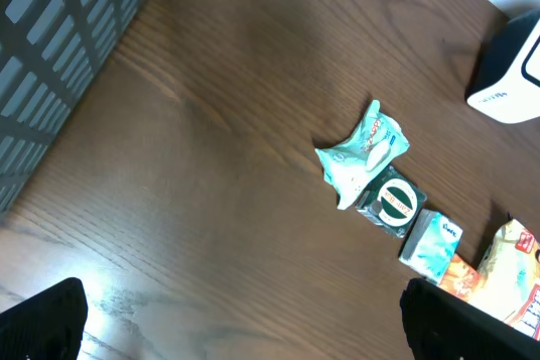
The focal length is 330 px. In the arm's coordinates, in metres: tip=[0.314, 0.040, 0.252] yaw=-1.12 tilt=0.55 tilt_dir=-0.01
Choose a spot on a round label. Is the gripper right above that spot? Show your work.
Round label: pixel (396, 196)
Going straight down, the gripper lands at: (174, 221)
Error right in the picture ≈ 0.253 m
Error up in the picture ≈ 0.031 m
Picture right, in the arm's axes = (cos(yaw), sin(yaw)) = (cos(-1.12), sin(-1.12)) = (0.436, -0.900)
Picture up, in the arm's axes = (-sin(yaw), cos(yaw)) = (0.900, 0.436)
Move = error right · picture right + error up · picture up = 0.253 · (0.436, -0.900) + 0.031 · (0.900, 0.436) = (0.138, -0.214) m
Target = tip + move = (0.314, 0.040) + (0.138, -0.214) = (0.452, -0.174) m
Distance to move = √(0.138² + (-0.214)²) = 0.255 m
Lined up (within 0.02 m)? 0.255 ≥ 0.02, so no
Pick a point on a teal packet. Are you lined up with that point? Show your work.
Teal packet: pixel (354, 160)
Going straight down, the gripper lands at: (174, 221)
Error right in the picture ≈ 0.190 m
Error up in the picture ≈ 0.069 m
Picture right, in the arm's axes = (cos(yaw), sin(yaw)) = (cos(-1.12), sin(-1.12)) = (0.436, -0.900)
Picture up, in the arm's axes = (-sin(yaw), cos(yaw)) = (0.900, 0.436)
Move = error right · picture right + error up · picture up = 0.190 · (0.436, -0.900) + 0.069 · (0.900, 0.436) = (0.145, -0.141) m
Target = tip + move = (0.314, 0.040) + (0.145, -0.141) = (0.459, -0.101) m
Distance to move = √(0.145² + (-0.141)²) = 0.202 m
Lined up (within 0.02 m)? 0.202 ≥ 0.02, so no
